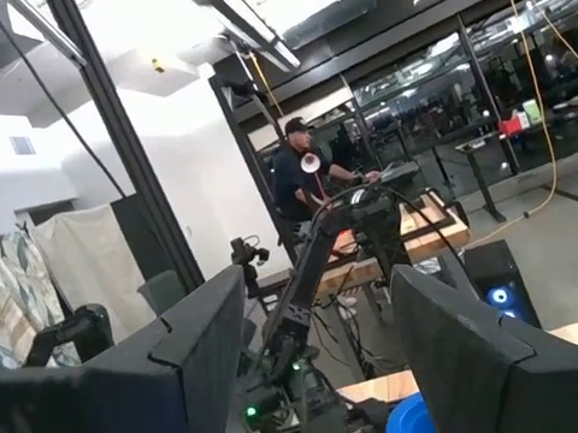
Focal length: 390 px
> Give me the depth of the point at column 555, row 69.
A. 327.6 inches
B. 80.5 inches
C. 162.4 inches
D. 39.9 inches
C
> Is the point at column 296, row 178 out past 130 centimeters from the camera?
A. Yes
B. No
A
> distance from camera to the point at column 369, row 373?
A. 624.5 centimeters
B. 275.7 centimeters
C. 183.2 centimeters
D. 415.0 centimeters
C
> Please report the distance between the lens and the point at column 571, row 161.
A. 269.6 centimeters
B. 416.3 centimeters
B
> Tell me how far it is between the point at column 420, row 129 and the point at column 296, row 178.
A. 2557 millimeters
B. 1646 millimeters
A
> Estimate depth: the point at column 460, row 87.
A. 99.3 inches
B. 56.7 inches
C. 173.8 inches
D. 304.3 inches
C
